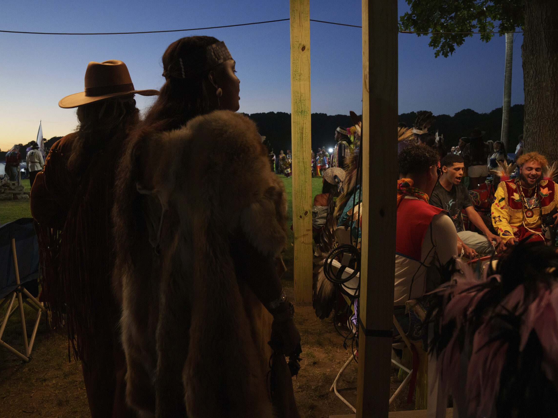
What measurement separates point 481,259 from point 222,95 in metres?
1.51

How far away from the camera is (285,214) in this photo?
4.28ft

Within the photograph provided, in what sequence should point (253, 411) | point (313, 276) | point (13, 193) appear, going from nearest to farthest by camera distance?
point (253, 411), point (313, 276), point (13, 193)

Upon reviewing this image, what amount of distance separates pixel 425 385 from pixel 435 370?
1290 millimetres

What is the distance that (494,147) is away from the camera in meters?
11.6

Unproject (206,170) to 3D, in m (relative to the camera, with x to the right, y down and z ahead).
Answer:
(-0.22, -0.12, 1.17)

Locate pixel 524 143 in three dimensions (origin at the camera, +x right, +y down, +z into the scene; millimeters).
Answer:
(3680, -984, 5578)

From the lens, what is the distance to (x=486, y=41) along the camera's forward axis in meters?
8.29

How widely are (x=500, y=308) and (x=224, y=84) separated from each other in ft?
3.73

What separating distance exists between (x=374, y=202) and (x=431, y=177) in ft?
5.26

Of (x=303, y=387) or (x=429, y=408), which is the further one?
(x=303, y=387)

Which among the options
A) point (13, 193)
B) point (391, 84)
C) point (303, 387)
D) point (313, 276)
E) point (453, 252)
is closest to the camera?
point (391, 84)

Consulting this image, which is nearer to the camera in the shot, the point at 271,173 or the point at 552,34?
the point at 271,173

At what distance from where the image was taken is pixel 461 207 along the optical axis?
437 cm

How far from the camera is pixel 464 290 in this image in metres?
0.98

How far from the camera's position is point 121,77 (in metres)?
1.82

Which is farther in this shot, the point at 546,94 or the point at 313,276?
the point at 546,94

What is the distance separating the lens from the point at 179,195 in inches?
47.0

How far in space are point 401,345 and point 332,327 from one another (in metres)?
1.27

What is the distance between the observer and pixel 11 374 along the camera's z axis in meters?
3.10

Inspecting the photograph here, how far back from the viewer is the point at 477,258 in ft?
8.96

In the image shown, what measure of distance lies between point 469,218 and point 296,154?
2176mm

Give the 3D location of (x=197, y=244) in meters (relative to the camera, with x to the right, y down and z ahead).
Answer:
(-0.25, 0.11, 1.17)
